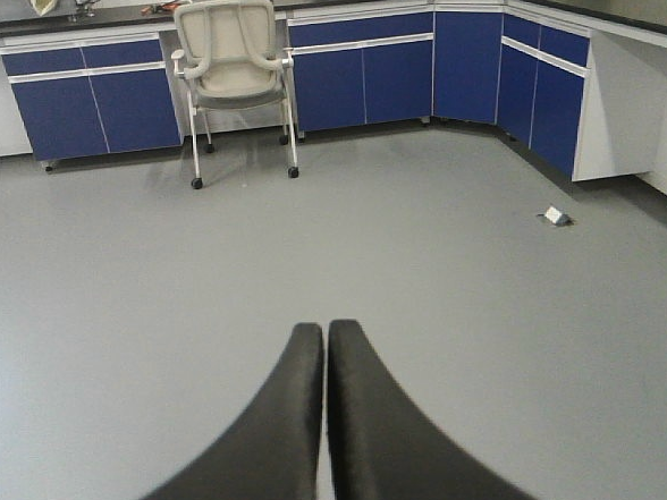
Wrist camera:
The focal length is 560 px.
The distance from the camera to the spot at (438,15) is 2.85 m.
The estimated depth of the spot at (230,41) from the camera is 2.37 m.
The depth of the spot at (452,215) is 2.24 m.
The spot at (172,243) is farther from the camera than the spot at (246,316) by 0.52 m.
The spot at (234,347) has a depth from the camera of 1.55 m.
